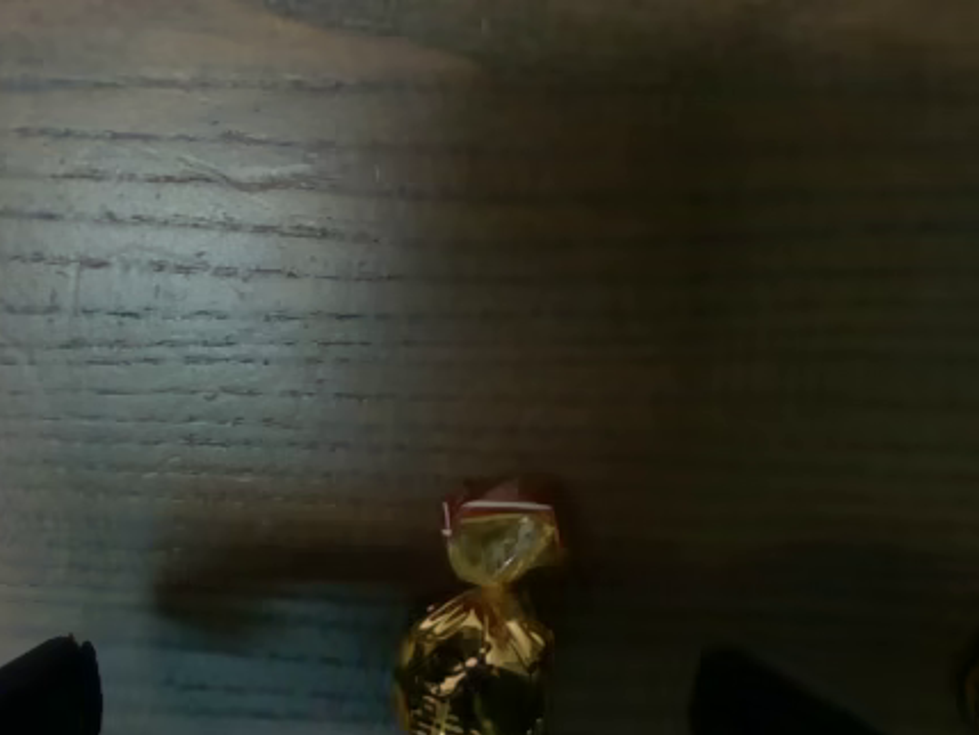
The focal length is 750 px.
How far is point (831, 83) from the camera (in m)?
0.094
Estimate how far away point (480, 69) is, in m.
0.095
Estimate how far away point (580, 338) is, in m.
0.101
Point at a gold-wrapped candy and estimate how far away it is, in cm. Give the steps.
Position in the image: (478, 647)
Edge pixels: (403, 642), (546, 657)
Span in pixels = √((546 - 403)² + (657 - 642)²) = 144 px
True span ≈ 1.9 cm
Depth = focal length · true span / span in pixels = 750 · 1.9 / 144 = 9.9 cm
